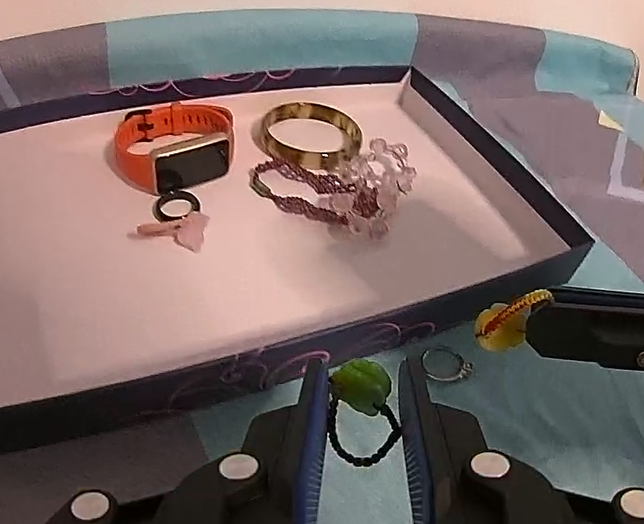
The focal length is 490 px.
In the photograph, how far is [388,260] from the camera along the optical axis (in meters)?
0.233

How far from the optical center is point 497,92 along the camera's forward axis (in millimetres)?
391

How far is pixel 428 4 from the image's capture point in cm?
39.0

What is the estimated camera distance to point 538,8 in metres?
0.435

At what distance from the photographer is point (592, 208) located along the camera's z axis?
294 mm

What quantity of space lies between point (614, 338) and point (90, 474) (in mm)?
174

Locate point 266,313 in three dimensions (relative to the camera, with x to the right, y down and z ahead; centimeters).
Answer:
(-2.3, 2.1, 20.2)

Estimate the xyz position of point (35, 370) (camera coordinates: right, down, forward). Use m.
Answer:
(-0.111, 0.042, 0.163)

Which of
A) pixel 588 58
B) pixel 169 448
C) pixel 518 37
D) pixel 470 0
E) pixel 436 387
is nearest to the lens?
pixel 169 448

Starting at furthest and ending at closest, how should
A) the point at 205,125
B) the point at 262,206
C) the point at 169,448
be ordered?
the point at 205,125, the point at 262,206, the point at 169,448

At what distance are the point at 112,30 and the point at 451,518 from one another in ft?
1.122

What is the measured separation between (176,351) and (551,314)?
0.442 feet

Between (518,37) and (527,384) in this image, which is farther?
(518,37)

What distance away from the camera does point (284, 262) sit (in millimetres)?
222

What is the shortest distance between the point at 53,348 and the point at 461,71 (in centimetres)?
41.4

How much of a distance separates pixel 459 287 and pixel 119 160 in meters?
0.182

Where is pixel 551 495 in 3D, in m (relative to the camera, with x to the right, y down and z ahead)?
(0.037, 0.039, 0.068)

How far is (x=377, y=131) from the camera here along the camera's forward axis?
0.311 meters

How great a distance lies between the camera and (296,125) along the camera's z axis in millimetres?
303

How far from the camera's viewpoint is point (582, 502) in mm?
70

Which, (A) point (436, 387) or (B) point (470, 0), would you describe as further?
(B) point (470, 0)

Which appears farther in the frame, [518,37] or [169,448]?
[518,37]

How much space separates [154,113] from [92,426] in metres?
0.181
